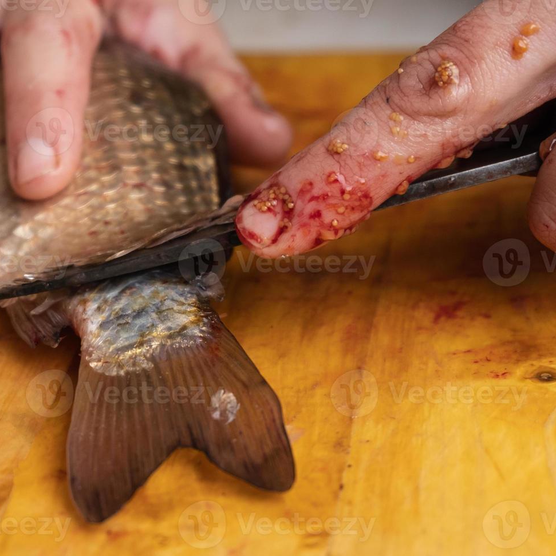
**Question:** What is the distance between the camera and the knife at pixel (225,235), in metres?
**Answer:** Approximately 0.326 metres.

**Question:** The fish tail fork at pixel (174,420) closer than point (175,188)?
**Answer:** Yes.

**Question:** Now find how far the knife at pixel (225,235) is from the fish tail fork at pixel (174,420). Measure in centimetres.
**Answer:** Approximately 5.2 centimetres.

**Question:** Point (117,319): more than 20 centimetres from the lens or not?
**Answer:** Yes.

